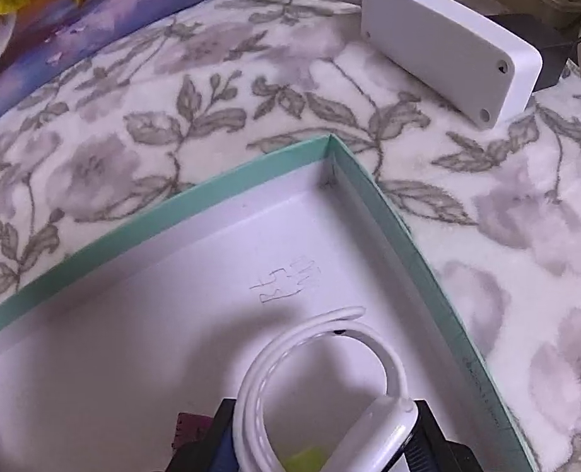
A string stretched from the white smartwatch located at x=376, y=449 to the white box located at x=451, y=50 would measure 190mm.
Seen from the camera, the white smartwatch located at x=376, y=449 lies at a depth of 84mm.
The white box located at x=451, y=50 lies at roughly 177mm from the camera.
